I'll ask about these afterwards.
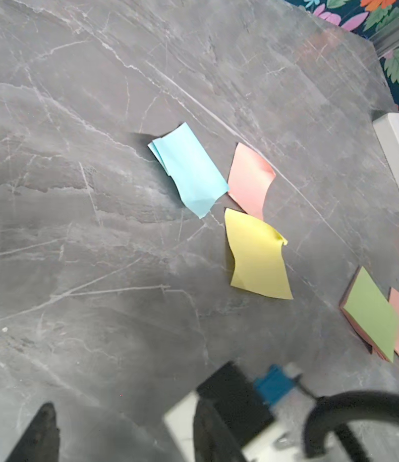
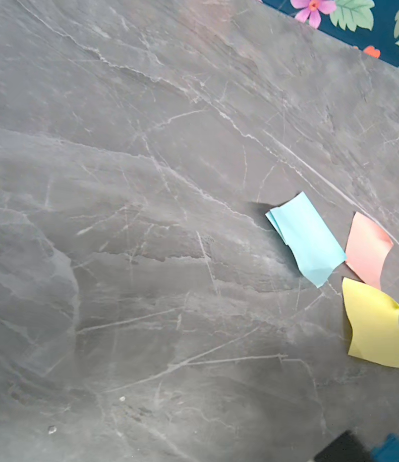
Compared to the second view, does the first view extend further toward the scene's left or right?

right

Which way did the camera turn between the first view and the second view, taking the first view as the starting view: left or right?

left

